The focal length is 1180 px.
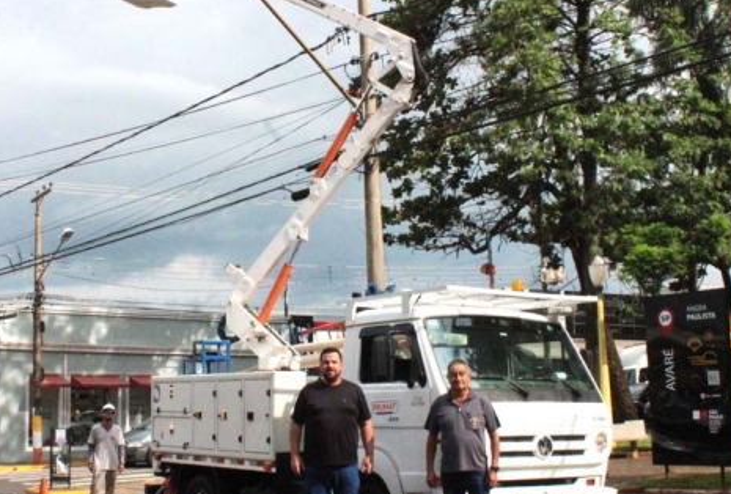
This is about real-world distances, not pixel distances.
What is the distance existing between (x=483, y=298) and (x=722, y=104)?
20350 millimetres

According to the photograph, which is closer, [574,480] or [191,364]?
[574,480]

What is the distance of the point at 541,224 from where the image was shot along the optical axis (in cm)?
2829

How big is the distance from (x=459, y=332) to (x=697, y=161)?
67.5 ft

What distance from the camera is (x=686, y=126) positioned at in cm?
2807

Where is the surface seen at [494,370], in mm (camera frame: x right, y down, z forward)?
(1152, 1106, 10722)

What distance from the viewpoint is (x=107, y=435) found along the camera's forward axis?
1850cm

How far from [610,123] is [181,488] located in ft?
52.6

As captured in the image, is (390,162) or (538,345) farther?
(390,162)

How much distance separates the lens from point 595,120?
26.5 metres

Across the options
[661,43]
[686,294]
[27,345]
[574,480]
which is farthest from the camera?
[27,345]

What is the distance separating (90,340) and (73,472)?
1155cm

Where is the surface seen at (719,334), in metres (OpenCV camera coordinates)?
(4.76, 1.17, 16.31)

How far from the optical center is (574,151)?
26.7 metres

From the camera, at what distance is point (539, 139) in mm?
26878

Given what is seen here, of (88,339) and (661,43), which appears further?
(88,339)

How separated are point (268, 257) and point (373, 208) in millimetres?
5306

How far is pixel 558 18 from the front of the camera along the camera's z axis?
28.0 m

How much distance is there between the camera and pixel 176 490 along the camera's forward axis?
44.7 feet

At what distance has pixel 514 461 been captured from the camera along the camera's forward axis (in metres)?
10.3

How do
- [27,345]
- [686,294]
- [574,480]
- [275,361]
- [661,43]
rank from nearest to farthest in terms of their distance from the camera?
1. [574,480]
2. [275,361]
3. [686,294]
4. [661,43]
5. [27,345]

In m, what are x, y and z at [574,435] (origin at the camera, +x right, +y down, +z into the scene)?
(1.85, 1.67, 10.71)

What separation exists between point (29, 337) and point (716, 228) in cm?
2657
